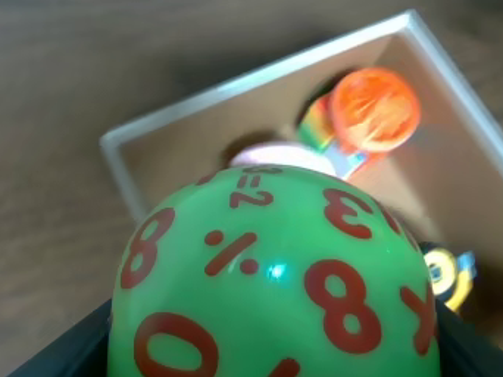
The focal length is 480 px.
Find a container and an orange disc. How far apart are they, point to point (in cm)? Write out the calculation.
Container: pixel (455, 180), depth ≈ 29.2 cm
Orange disc: pixel (372, 100), depth ≈ 27.4 cm
Offset in the image plane ≈ 7.2 cm
Depth offset = 29.2 - 27.4 = 1.8 cm
Straight-line distance = √(offset in the image plane² + depth offset²) = √(7.2² + 1.8²) = 7.4 cm
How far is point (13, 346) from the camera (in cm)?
26.8
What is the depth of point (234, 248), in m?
0.072
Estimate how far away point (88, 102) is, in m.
0.330
